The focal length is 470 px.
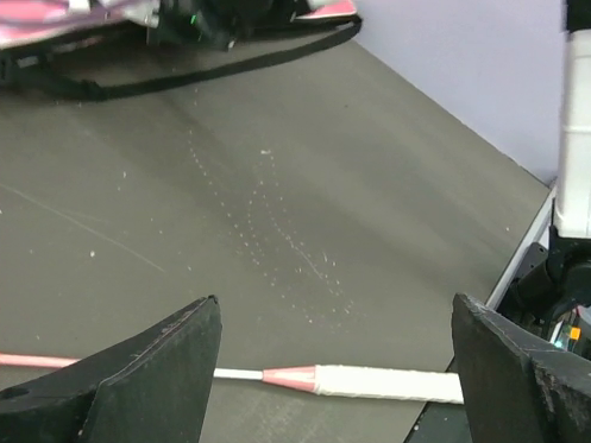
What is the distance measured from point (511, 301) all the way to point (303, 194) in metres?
0.272

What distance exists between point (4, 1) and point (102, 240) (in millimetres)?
329

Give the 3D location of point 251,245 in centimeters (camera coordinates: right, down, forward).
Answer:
(-4.4, 2.5, 47.8)

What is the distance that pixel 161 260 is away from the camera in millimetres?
440

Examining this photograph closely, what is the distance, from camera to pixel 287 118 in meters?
0.615

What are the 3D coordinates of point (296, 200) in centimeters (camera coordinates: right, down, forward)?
(0.2, -2.4, 53.4)

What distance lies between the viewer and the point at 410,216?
57.1cm

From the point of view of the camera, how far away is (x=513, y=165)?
705 mm

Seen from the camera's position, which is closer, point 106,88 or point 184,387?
point 184,387

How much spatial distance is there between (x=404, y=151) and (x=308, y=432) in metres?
0.409

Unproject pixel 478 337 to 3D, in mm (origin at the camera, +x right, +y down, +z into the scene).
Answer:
(47, 30, 115)

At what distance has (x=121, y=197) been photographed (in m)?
0.470

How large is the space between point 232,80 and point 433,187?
0.989 feet

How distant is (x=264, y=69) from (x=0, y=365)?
479 millimetres

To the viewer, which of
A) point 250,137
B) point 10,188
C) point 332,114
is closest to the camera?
point 10,188

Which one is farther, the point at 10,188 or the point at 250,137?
the point at 250,137

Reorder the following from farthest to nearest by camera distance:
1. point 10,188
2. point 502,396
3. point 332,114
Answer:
point 332,114 → point 10,188 → point 502,396

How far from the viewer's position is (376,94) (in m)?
0.709

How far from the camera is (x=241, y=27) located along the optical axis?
42.1 cm

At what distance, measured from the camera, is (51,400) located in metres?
0.071

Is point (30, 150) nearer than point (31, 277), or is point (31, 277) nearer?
point (31, 277)

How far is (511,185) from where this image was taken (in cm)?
67.1

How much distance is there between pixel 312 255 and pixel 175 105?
24.8 centimetres
